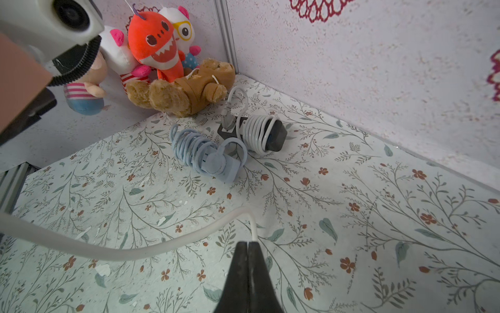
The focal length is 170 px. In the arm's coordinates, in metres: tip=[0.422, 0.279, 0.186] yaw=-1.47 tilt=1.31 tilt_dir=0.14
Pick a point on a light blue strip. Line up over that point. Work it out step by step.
Light blue strip: pixel (206, 157)
Going straight down, the gripper lands at: (271, 312)
Gap right in the image ~ -0.104 m
Gap up in the image ~ 0.212 m
Image right, in the arm's axes = (cos(yaw), sin(yaw)) = (cos(-1.47), sin(-1.47)) = (0.101, -0.995)
Image up, in the arm's axes = (-sin(yaw), cos(yaw)) = (0.995, 0.101)
Move = gap right * image right + gap up * image up = -0.104 * (0.101, -0.995) + 0.212 * (0.995, 0.101) = (0.200, 0.125) m
Goal = tip + move = (0.422, 0.279) + (0.200, 0.125) = (0.622, 0.404) m
Length of the move = sqrt(0.200**2 + 0.125**2) = 0.236 m
Lined up before moving (within 0.02 m)? 0.236 >= 0.02, so no
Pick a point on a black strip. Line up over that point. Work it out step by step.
Black strip: pixel (260, 133)
Going straight down, the gripper lands at: (271, 312)
Gap right in the image ~ 0.006 m (measured parallel to the ground, though from here the point appears left of the landing spot)
Gap up in the image ~ 0.234 m
Image right, in the arm's axes = (cos(yaw), sin(yaw)) = (cos(-1.47), sin(-1.47)) = (0.101, -0.995)
Image up, in the arm's axes = (-sin(yaw), cos(yaw)) = (0.995, 0.101)
Move = gap right * image right + gap up * image up = 0.006 * (0.101, -0.995) + 0.234 * (0.995, 0.101) = (0.233, 0.018) m
Goal = tip + move = (0.422, 0.279) + (0.233, 0.018) = (0.655, 0.297) m
Length of the move = sqrt(0.233**2 + 0.018**2) = 0.234 m
Lined up before moving (within 0.02 m)? 0.234 >= 0.02, so no
